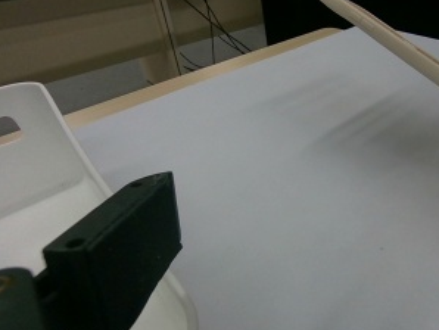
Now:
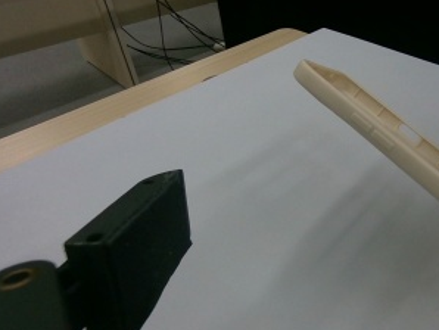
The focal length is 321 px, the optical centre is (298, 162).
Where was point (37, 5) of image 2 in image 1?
[113, 28]
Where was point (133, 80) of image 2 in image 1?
hidden
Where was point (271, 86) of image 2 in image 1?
[310, 65]
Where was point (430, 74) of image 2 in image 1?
out of view
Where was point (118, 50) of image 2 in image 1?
[174, 67]
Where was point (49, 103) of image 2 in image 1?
hidden
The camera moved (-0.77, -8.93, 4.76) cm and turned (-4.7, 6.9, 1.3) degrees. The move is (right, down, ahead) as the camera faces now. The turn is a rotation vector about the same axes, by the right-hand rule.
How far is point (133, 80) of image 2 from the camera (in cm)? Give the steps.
Same point in image 1: hidden, so can't triangulate
Depth: about 169.2 cm
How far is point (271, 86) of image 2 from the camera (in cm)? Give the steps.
Same point in image 1: (310, 65)
Lens distortion: small
Without the rotation = (310, 65) rotated by (4.7, -6.9, -1.3) degrees = (268, 35)
Parallax in y = 35 - 86 = -51 px
Pixels from centre = 35 - 162 = -127 px
Depth = (focal length * move down - pixels from centre * move ahead) / parallax = (321 * (-8.93) - (-127) * 4.76) / (-51) = (-2866.53 - (-604.52)) / (-51) = -2262.01 / (-51) = 44.4 cm
